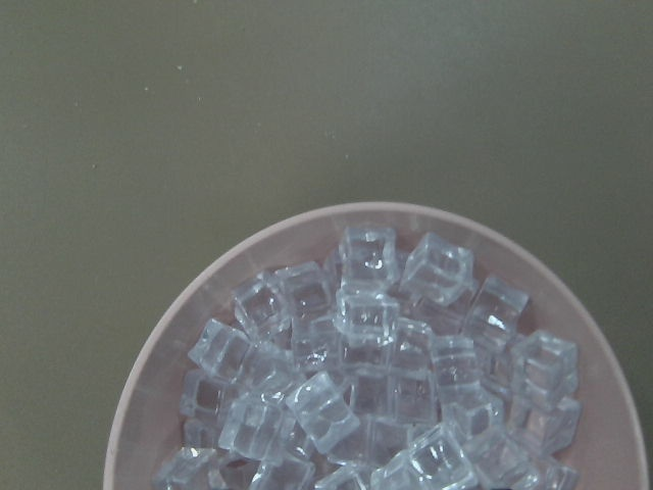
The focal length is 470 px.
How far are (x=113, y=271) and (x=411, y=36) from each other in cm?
24.2

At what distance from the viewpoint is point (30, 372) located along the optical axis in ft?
0.845

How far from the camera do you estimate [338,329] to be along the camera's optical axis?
21.4 centimetres

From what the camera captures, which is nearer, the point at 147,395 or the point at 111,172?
the point at 147,395

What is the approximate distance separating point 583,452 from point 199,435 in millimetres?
165

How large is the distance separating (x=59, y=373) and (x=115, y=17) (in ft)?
0.729

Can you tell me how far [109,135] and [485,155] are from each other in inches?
9.23

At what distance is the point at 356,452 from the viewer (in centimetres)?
21.1

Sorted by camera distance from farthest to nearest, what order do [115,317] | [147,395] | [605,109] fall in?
[605,109], [115,317], [147,395]

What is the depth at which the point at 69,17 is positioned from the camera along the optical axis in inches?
11.93

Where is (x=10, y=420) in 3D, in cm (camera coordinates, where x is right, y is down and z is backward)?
(-16.9, 9.2, -25.2)

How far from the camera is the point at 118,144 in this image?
0.288 m

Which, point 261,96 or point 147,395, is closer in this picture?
point 147,395

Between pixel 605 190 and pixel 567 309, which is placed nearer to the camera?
pixel 567 309

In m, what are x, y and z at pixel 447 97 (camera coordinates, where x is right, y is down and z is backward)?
(0.079, -0.099, -0.311)

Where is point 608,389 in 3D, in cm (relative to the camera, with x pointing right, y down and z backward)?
(11.7, 5.9, -19.7)

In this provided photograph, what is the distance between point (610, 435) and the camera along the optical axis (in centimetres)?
19.8

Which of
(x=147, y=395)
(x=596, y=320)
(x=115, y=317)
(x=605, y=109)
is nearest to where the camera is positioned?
(x=147, y=395)

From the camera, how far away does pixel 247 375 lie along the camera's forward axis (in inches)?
8.10

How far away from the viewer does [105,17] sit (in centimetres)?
30.5

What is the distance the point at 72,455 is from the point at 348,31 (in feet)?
0.992

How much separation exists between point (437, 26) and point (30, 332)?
1.036ft

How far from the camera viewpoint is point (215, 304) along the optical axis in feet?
0.662
